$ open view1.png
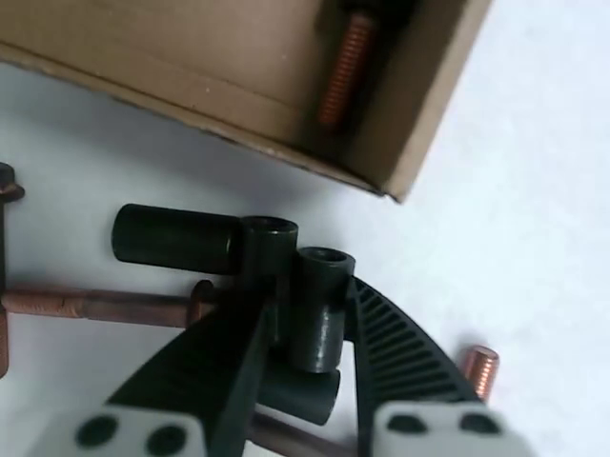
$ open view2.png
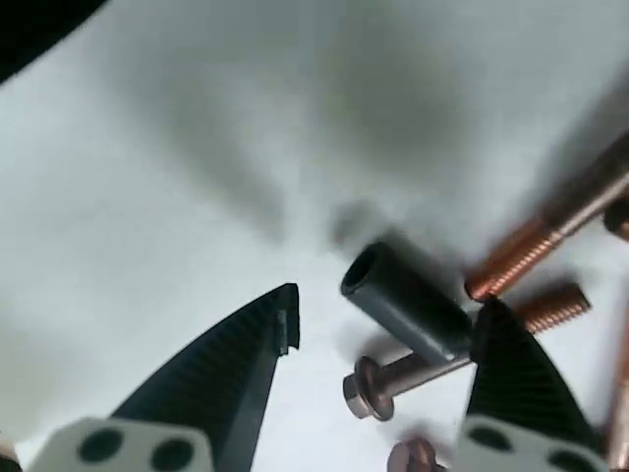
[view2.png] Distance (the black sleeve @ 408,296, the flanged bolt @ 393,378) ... 3.8 cm
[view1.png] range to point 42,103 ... 13.5 cm
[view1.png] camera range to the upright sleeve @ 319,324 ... 12.6 cm
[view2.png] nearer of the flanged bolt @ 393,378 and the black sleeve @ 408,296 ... the black sleeve
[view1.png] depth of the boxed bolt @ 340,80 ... 12.2 cm
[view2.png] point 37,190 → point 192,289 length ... 5.7 cm
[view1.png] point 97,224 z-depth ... 14.1 cm
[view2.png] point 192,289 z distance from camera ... 15.3 cm
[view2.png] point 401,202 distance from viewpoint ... 12.1 cm
